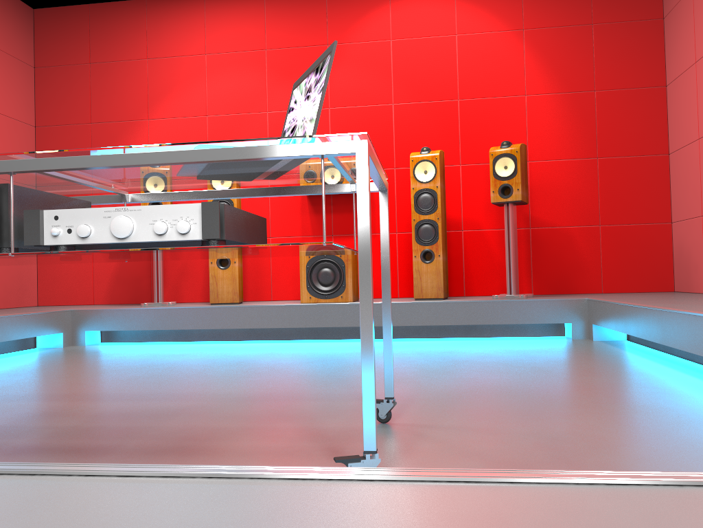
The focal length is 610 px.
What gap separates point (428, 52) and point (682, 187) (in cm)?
207

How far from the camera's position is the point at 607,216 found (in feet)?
14.7

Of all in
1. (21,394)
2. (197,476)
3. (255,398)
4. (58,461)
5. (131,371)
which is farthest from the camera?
(131,371)

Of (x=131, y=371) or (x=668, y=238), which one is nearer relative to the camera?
(x=131, y=371)

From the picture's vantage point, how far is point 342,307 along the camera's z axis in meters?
3.93

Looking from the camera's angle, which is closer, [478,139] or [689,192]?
[689,192]

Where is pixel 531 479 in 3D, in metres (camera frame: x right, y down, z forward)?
(0.13, 0.16, 0.45)

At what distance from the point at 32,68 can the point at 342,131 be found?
2690 mm

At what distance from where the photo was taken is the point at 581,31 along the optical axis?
454cm

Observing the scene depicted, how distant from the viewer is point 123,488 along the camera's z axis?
1.53 ft

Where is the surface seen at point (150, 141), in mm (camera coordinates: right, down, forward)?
(-1643, -994, 4966)

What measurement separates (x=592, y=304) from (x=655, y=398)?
1742 mm

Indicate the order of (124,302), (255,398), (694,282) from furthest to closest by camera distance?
(124,302) → (694,282) → (255,398)

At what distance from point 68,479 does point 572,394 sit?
6.03ft

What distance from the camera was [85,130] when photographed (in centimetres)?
504

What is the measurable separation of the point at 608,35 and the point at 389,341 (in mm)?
3850

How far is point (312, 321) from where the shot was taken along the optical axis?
3955mm

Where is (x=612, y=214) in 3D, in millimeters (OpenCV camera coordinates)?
(1917, -366, 4480)

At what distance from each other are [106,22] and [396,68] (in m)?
2.44

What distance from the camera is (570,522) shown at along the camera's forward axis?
0.38 m

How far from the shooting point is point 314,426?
169 cm

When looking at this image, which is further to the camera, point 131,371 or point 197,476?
point 131,371

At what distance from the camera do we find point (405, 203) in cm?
468
